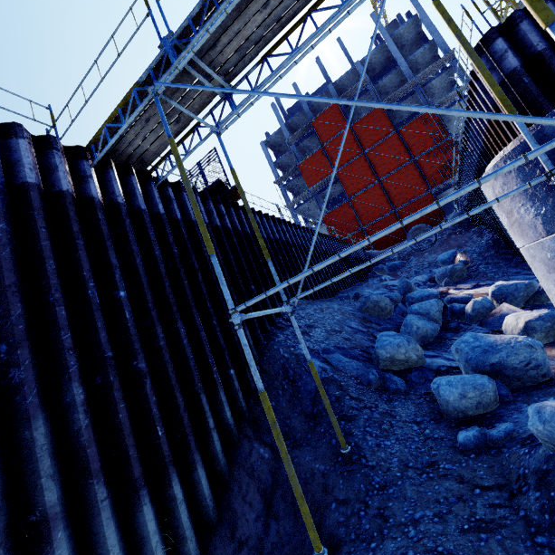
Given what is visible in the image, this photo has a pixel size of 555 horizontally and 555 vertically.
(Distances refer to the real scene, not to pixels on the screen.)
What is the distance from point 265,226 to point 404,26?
128ft

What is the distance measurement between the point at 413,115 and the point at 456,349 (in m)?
40.8

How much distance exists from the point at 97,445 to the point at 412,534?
4055 mm

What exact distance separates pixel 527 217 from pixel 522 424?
321cm

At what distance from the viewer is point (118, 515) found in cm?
389

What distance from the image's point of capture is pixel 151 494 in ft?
14.1

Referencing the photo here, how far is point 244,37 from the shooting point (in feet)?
16.7

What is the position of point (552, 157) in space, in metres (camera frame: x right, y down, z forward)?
(4.00, -1.73, 4.14)

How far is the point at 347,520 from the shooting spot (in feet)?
12.8

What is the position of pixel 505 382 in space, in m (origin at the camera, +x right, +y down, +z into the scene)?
(3.99, 1.83, 5.01)

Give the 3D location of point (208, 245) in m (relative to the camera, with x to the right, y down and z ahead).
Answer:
(-0.97, -0.45, 4.11)

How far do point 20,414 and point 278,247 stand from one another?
9.02m

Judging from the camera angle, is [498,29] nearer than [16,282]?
No

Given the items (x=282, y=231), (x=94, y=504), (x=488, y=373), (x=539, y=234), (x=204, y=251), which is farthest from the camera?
(x=282, y=231)

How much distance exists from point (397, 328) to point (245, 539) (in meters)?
6.68

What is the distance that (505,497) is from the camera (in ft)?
10.1

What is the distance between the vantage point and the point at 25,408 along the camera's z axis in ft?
11.6

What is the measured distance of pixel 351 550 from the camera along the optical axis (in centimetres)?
348

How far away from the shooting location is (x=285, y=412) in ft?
20.7

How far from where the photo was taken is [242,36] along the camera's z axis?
507cm

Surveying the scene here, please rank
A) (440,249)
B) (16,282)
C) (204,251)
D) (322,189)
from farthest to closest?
(322,189) → (440,249) → (204,251) → (16,282)

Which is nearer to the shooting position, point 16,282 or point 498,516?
point 498,516

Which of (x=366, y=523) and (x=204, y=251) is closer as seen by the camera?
(x=366, y=523)
